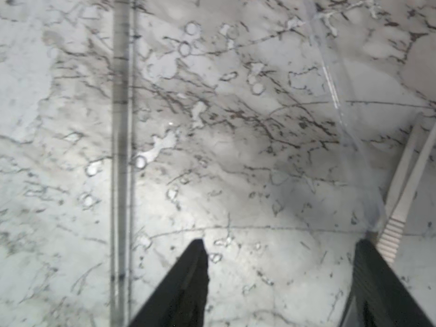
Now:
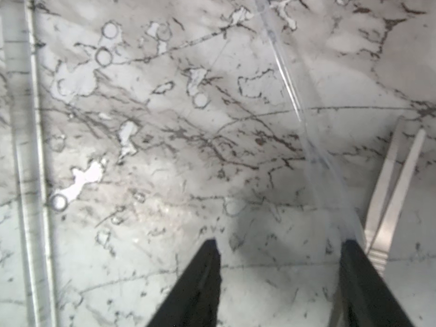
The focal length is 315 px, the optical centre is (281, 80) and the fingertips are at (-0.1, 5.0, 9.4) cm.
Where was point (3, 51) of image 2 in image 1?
[109, 39]
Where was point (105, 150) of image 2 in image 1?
[179, 123]
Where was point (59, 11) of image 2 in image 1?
[154, 11]
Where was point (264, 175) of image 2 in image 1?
[304, 153]
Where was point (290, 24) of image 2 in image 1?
[333, 32]
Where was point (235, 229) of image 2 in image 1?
[278, 196]
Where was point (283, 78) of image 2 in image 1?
[325, 75]
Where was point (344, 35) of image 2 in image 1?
[376, 43]
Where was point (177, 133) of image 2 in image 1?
[237, 113]
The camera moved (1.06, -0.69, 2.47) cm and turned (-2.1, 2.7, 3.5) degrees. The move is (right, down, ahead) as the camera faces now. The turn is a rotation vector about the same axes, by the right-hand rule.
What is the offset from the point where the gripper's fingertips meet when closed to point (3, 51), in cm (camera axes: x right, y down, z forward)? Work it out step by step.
Match in image 1: (109, 39)
Lens distortion: small
With the camera's turn undone = (109, 39) rotated by (2.1, -2.7, -3.5) degrees = (86, 37)
Shift in x = 86 − 3 = 83 px
Pixels from centre = 86 − 281 = -195 px
Depth = (focal length × move right − pixels from centre × move ahead) / shift = (315 × 1.06 − (-195) × 2.47) / 83 = (333.9 − (-481.65)) / 83 = 815.55 / 83 = 9.8 cm
Right of the camera = (x − centre x) × depth / focal length = (3 − 281) × 9.8 / 315 = -8.6 cm
Down from the camera = (y − centre y) × depth / focal length = (51 − 80) × 9.8 / 315 = -0.9 cm
Offset = (right, down, depth) − fingertips = (-8.6, -0.9, 9.8) − (-0.1, 5.0, 9.4) = (-8.5, -5.9, 0.4) cm
Is that point where the fingertips would close? no
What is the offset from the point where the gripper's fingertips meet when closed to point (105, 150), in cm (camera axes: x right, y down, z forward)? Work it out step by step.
Match in image 1: (179, 123)
Lens distortion: small
With the camera's turn undone = (179, 123) rotated by (2.1, -2.7, -3.5) degrees = (165, 119)
Shift in x = 165 − 105 = 60 px
Pixels from centre = 165 − 281 = -116 px
Depth = (focal length × move right − pixels from centre × move ahead) / shift = (315 × 1.06 − (-116) × 2.47) / 60 = (333.9 − (-286.52)) / 60 = 620.42 / 60 = 10.3 cm
Right of the camera = (x − centre x) × depth / focal length = (105 − 281) × 10.3 / 315 = -5.8 cm
Down from the camera = (y − centre y) × depth / focal length = (150 − 80) × 10.3 / 315 = 2.3 cm
Offset = (right, down, depth) − fingertips = (-5.8, 2.3, 10.3) − (-0.1, 5.0, 9.4) = (-5.7, -2.7, 0.9) cm
Is that point where the fingertips would close? no
